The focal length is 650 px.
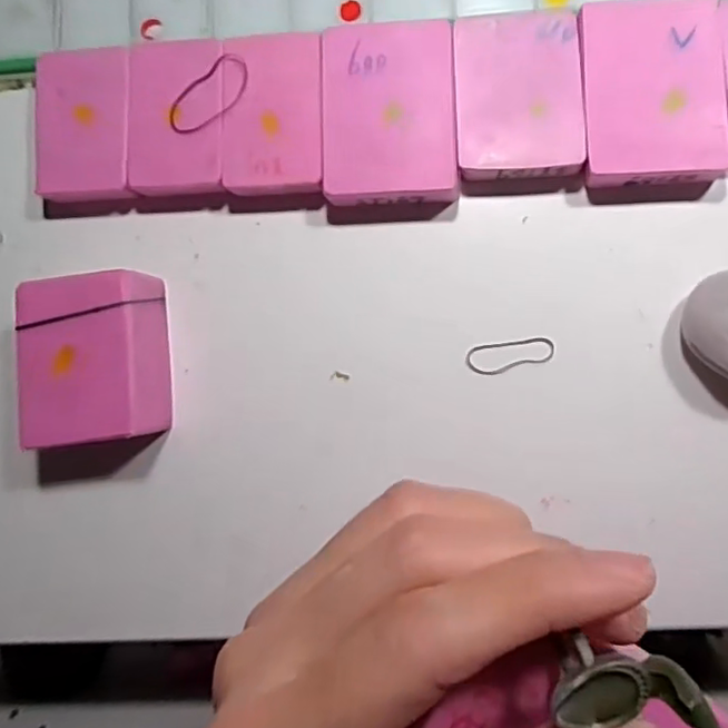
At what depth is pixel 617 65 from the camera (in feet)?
0.823

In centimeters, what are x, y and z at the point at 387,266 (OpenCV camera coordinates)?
(1.2, -4.5, 28.8)

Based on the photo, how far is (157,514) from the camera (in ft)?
1.015

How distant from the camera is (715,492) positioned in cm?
26.5

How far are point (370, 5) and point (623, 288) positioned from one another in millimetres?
174

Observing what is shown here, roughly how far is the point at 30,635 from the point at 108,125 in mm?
220

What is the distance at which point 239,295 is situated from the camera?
30.2cm

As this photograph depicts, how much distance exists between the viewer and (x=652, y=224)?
0.877 ft

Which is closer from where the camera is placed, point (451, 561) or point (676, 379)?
point (451, 561)

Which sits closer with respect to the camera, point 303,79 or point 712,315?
point 712,315

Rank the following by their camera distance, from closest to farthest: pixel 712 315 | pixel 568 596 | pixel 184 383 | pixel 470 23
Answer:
pixel 568 596 < pixel 712 315 < pixel 470 23 < pixel 184 383

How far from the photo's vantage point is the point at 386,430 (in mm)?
291

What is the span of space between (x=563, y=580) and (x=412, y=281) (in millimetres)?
184

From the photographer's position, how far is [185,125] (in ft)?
0.945

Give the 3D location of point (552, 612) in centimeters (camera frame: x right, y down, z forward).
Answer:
(3.3, 4.2, 11.6)

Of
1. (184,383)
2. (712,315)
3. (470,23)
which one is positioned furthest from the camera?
(184,383)

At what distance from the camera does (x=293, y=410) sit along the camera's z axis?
299 millimetres

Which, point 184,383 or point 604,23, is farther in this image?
point 184,383

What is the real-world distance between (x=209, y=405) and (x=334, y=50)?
168 mm

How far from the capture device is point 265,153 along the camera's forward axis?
0.282m

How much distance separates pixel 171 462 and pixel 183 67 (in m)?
0.176

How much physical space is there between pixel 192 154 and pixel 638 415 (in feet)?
0.741

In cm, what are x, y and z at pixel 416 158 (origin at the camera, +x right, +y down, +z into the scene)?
(2.3, -8.9, 26.9)
